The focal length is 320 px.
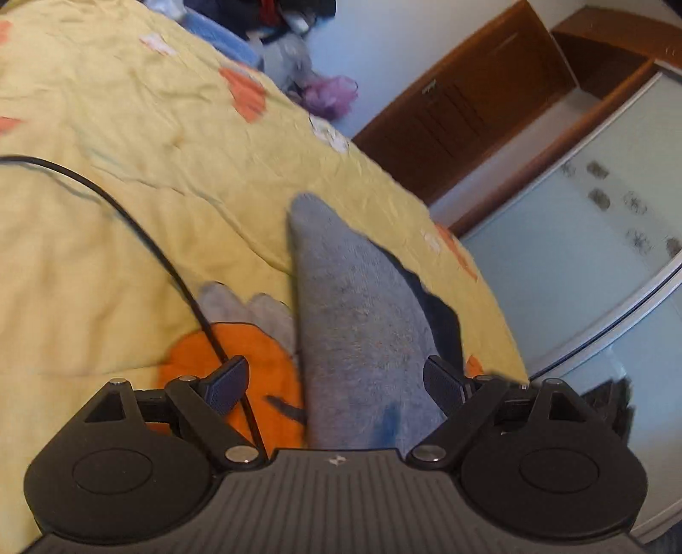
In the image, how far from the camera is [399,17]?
1.542 metres

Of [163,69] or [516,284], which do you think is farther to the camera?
[516,284]

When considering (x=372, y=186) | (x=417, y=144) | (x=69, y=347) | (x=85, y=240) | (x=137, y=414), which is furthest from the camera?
(x=417, y=144)

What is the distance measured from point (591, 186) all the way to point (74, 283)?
59.84 inches

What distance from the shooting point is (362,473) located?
2.13 inches

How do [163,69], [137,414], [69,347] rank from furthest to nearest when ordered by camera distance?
[163,69] > [69,347] > [137,414]

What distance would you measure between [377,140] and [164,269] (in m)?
2.301

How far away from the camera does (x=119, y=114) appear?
0.195m

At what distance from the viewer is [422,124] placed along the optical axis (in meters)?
2.094

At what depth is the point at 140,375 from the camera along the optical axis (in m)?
0.125

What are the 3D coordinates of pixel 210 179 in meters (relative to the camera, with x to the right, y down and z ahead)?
(-0.107, -0.089, 0.247)

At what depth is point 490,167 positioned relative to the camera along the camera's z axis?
2237 mm

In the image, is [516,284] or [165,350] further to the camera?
[516,284]

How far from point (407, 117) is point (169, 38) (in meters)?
2.076

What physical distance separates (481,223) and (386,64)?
1.333 m

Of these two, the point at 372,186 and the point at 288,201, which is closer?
the point at 288,201

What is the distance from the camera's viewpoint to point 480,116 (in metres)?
2.035

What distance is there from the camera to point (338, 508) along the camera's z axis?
0.045 m

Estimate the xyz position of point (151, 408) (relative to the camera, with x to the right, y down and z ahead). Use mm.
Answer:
(-57, 38, 81)

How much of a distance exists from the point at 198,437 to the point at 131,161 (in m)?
0.211

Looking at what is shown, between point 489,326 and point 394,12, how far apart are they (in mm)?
2101

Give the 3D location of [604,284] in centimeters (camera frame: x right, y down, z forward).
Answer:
(91.8, 0.0, 80.5)

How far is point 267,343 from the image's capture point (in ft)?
0.617
